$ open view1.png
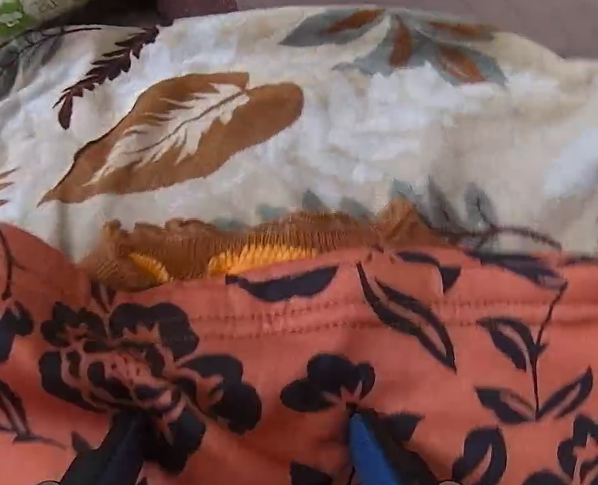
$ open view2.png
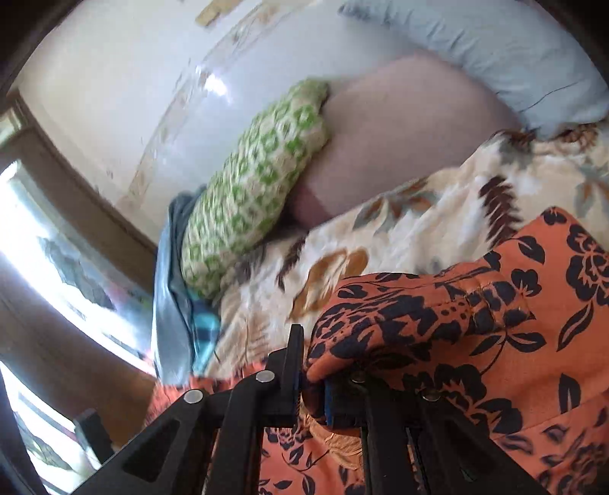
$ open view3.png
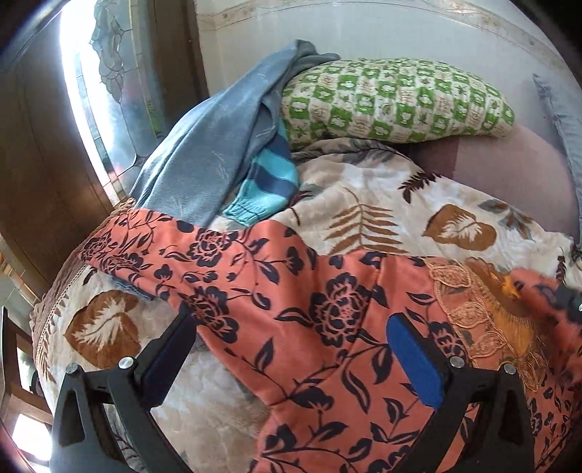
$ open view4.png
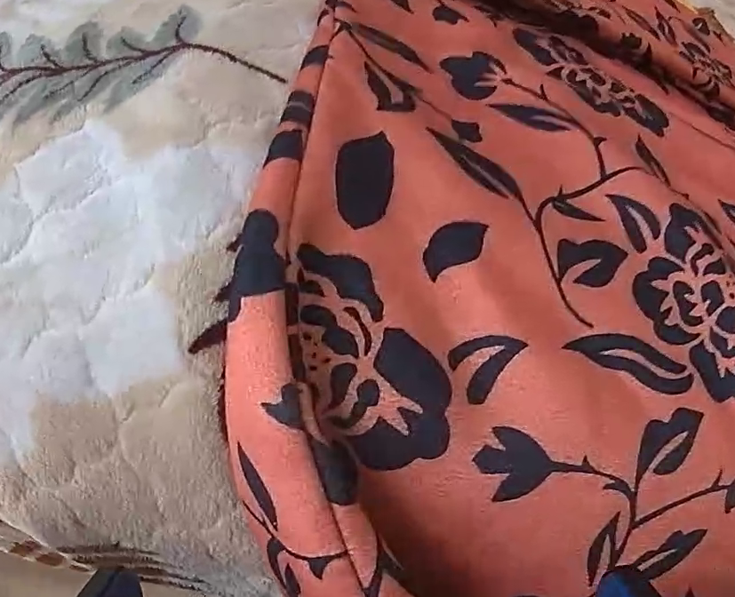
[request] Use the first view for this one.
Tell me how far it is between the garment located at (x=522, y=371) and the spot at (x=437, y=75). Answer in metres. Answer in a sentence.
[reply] A string stretched from the garment located at (x=522, y=371) to the spot at (x=437, y=75) would measure 0.188 m.
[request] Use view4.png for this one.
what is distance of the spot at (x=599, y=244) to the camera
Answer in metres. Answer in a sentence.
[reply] By my estimate, the spot at (x=599, y=244) is 0.163 m from the camera.
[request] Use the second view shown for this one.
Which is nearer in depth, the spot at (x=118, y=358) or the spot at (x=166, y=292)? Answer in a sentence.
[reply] Of the two, the spot at (x=118, y=358) and the spot at (x=166, y=292), the one nearest the camera is the spot at (x=166, y=292).
